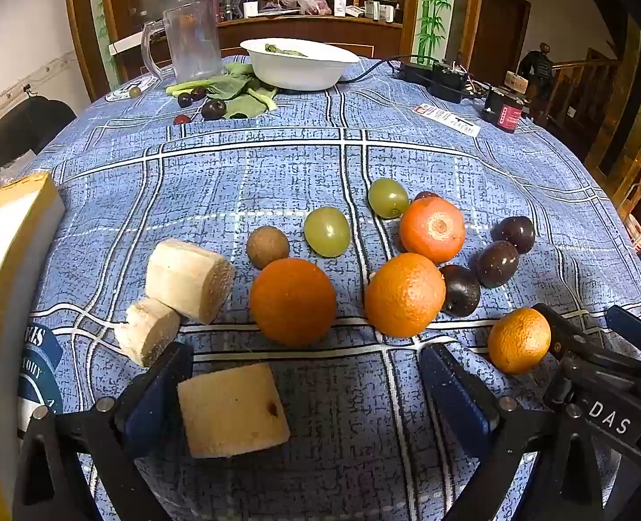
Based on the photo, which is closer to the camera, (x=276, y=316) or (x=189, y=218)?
(x=276, y=316)

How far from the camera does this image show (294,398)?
0.100 meters

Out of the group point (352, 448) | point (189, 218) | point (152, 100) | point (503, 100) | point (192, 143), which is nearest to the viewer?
point (352, 448)

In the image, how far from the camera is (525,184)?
0.196 metres

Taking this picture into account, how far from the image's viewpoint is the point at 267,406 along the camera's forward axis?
2.86 inches

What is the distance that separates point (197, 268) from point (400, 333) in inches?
3.30

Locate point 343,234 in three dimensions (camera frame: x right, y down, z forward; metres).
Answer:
(0.012, -0.013, 0.136)

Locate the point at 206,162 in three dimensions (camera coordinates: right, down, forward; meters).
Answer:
(-0.086, -0.075, 0.185)

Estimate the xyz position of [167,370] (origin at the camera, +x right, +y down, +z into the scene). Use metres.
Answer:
(-0.055, 0.040, 0.082)

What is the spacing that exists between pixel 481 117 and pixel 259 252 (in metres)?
0.380

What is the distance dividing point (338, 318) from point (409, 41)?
43.59 inches

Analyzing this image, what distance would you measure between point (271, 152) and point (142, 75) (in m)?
0.568

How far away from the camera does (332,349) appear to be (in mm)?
113

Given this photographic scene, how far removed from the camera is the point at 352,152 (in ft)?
0.606

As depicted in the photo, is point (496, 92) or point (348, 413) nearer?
point (348, 413)

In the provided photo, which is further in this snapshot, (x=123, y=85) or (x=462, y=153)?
(x=123, y=85)

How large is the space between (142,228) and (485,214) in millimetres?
239

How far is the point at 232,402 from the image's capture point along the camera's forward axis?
0.069 m

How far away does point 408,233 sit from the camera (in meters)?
0.132

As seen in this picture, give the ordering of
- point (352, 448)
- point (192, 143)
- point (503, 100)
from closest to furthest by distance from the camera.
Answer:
point (352, 448), point (192, 143), point (503, 100)

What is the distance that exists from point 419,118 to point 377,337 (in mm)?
268

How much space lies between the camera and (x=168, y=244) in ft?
0.338

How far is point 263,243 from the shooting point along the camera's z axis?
12.5cm
